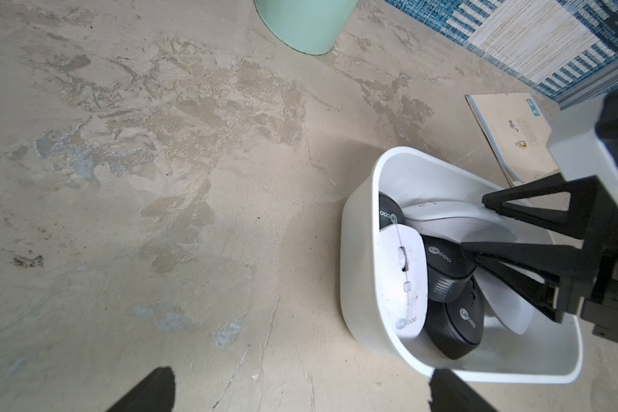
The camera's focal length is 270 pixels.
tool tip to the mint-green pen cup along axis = 27.2 cm
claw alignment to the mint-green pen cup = Right: 0.1 cm, up: 14.2 cm
